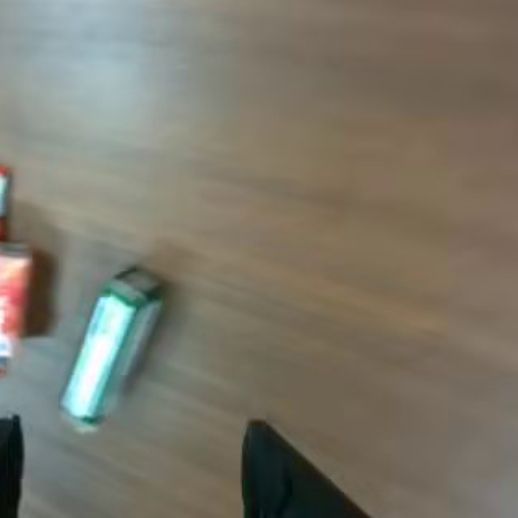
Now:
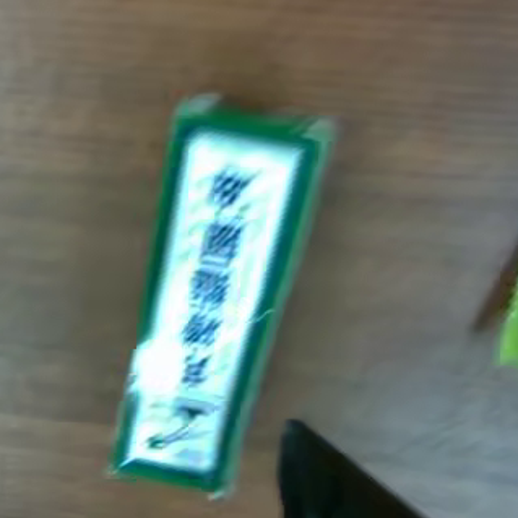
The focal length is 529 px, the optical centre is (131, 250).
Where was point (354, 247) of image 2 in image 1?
[481, 393]
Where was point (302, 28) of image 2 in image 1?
[472, 277]
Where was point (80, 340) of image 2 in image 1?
[307, 397]
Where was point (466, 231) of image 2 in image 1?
out of view
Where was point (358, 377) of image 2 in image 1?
[470, 464]
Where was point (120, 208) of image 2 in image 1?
[347, 338]
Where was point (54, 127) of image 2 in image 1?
[321, 291]
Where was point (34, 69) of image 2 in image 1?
[318, 262]
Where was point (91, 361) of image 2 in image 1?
[310, 409]
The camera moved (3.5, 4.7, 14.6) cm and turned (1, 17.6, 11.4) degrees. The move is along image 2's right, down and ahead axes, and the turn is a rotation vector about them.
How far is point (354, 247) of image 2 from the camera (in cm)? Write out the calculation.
Match in image 1: (481, 393)
Lens distortion: too large to triangulate
Depth ≈ 13.9 cm
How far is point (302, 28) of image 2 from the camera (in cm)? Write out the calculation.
Match in image 1: (472, 277)
Lens distortion: small
Without the rotation = (472, 277) rotated by (-1, -17.6, -11.4) degrees = (275, 238)
Parallax in y = 238 - 28 = 210 px
Pixels from centre = 238 - 250 = -12 px
Depth = (focal length * move down - pixels from centre * move ahead) / parallax = (529 * 4.7 - (-12) * 14.6) / 210 = (2486.3 - (-175.2)) / 210 = 2661.5 / 210 = 12.7 cm
